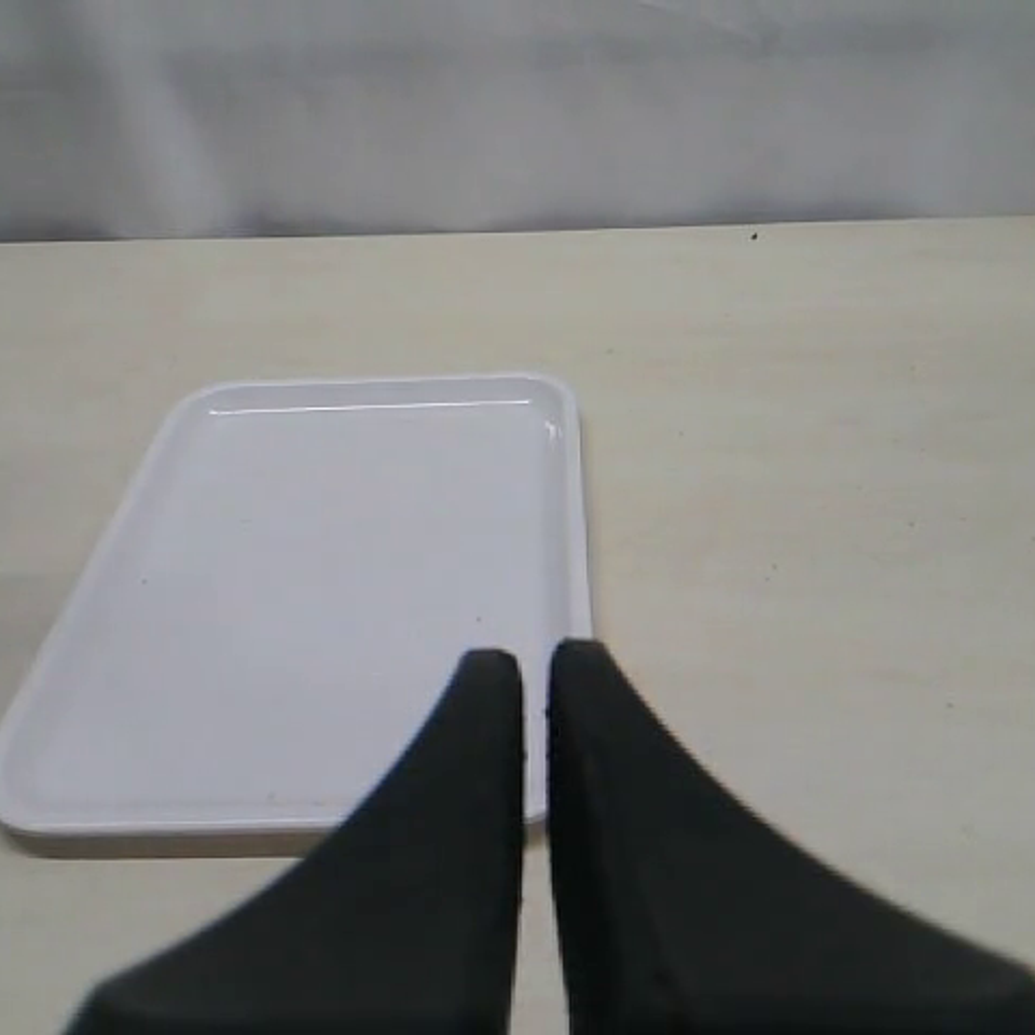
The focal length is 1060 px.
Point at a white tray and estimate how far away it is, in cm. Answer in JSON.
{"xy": [313, 540], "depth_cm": 43.5}
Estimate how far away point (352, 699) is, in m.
0.364
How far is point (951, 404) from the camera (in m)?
0.502
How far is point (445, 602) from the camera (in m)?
0.401
